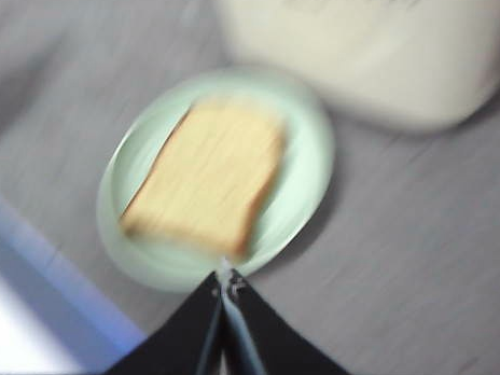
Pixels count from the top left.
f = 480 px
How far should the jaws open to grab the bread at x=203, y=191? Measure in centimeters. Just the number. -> 10.7
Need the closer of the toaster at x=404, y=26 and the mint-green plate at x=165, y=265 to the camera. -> toaster
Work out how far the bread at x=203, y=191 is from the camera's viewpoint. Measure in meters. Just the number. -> 0.417
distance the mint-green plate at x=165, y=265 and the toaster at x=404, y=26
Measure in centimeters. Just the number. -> 25.5
